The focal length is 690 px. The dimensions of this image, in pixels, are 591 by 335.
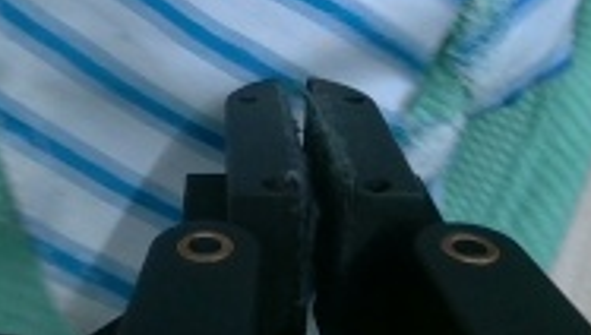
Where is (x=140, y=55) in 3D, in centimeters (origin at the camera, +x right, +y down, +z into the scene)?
(-2.2, -1.6, 9.3)

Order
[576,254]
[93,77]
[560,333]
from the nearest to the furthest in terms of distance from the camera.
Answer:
1. [560,333]
2. [93,77]
3. [576,254]

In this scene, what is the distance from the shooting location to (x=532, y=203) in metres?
0.144

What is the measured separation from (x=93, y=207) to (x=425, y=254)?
46 millimetres

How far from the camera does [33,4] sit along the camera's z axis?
0.312 feet

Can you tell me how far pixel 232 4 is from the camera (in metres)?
0.099

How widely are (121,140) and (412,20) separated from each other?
4.8 centimetres

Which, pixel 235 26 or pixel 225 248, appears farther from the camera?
pixel 235 26

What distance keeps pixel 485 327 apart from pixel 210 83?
0.051m

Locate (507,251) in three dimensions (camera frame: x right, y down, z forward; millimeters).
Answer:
(21, 8, 74)

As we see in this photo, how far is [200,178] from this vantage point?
8.8 cm

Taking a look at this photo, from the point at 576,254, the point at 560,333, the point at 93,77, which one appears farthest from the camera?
the point at 576,254

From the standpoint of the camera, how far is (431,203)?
7.8 cm

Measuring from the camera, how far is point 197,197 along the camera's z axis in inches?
3.34

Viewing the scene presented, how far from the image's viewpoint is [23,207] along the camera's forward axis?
9.0cm

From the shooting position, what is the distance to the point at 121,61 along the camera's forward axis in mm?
92

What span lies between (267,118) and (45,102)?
3.0cm

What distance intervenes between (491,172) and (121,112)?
7.4 cm

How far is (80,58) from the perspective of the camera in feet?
0.298

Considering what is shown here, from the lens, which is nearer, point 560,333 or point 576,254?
point 560,333

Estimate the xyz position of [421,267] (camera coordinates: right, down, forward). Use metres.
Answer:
(0.012, 0.010, 0.072)
